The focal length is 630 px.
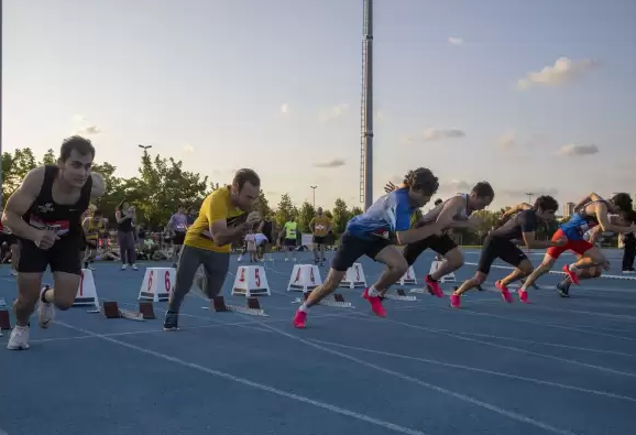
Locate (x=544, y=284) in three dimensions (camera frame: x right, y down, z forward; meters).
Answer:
(5.31, 1.58, 14.81)

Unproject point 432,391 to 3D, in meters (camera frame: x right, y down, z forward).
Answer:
(0.83, 1.26, 4.54)

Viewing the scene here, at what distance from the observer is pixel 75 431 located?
3.55 meters

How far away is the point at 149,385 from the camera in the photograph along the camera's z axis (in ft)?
15.2

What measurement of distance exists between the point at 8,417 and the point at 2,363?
65.6 inches

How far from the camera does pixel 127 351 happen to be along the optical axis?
593 centimetres

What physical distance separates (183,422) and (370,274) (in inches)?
560

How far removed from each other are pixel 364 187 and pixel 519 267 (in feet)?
40.0

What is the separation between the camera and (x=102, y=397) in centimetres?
428

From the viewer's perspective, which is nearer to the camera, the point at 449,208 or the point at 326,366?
the point at 326,366

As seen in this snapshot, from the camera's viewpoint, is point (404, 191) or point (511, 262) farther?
point (511, 262)

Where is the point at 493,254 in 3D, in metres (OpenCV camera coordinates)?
(2.85, 0.61, 10.22)

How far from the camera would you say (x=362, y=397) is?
4366 millimetres

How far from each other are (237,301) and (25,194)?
19.6 feet

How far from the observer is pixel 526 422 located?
3.83 meters

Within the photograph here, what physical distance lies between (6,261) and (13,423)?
1824 centimetres

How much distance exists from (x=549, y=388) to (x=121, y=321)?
5328 millimetres

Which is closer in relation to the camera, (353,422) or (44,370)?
(353,422)

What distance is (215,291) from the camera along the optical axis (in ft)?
23.2

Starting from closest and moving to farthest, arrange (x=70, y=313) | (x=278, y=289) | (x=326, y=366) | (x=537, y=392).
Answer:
1. (x=537, y=392)
2. (x=326, y=366)
3. (x=70, y=313)
4. (x=278, y=289)

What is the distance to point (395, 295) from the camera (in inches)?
437

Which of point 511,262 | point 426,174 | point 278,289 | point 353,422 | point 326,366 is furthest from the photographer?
point 278,289

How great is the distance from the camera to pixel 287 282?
48.3 feet
